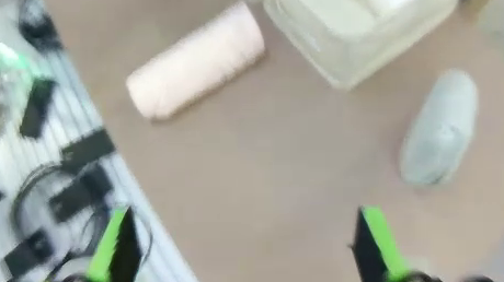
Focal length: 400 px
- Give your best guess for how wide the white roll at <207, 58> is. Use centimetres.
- It measures about 8.6 centimetres.
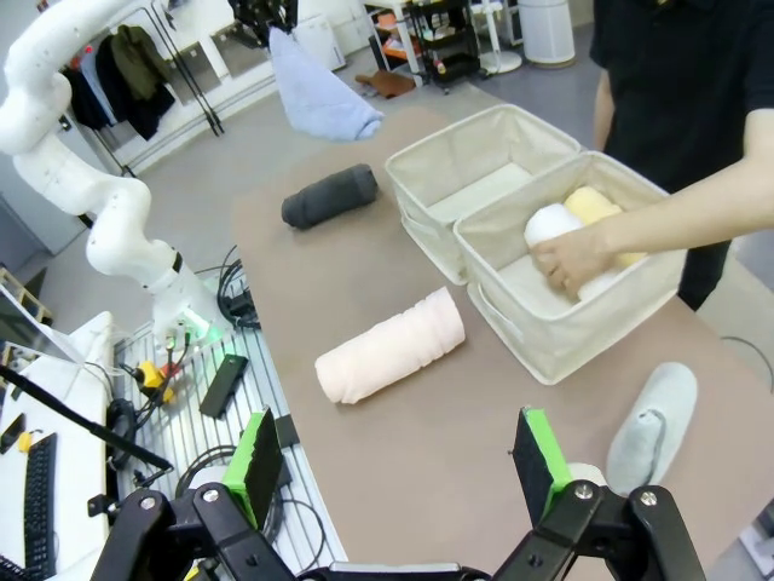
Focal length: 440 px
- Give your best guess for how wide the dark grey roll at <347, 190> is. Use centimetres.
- It measures about 8.1 centimetres.
